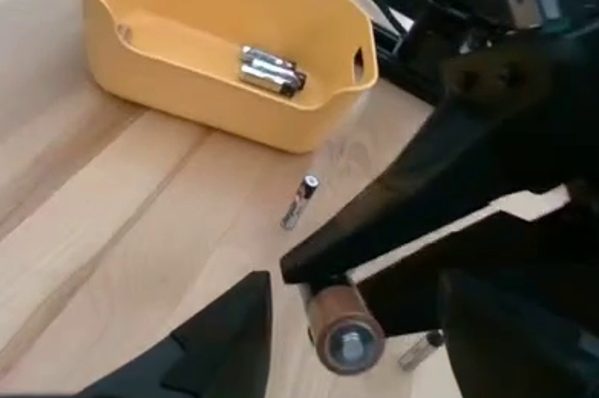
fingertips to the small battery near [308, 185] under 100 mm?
No
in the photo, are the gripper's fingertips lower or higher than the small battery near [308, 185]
Lower
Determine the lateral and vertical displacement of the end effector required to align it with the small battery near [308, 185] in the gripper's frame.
Left by 9 mm, down by 42 mm
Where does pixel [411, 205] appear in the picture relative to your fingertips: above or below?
Above
